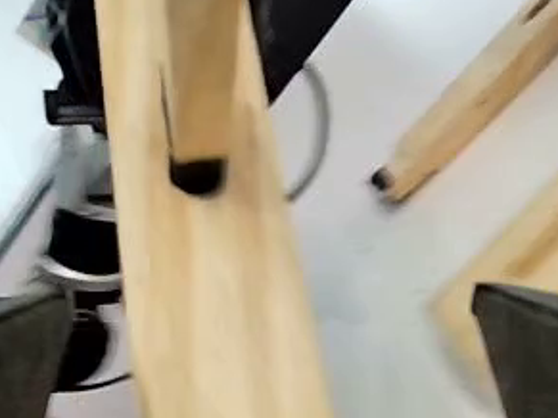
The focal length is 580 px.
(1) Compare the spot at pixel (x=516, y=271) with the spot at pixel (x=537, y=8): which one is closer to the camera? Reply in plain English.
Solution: The spot at pixel (x=516, y=271) is closest.
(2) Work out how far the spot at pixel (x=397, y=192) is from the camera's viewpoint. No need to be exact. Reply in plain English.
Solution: 36 cm or so.
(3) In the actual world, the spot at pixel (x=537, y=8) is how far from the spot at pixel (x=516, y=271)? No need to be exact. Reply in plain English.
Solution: Approximately 17 cm.
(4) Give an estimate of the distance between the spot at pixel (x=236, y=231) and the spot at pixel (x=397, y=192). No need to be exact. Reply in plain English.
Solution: roughly 27 cm
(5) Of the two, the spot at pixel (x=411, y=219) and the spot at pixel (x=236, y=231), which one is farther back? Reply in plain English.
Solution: The spot at pixel (x=411, y=219).
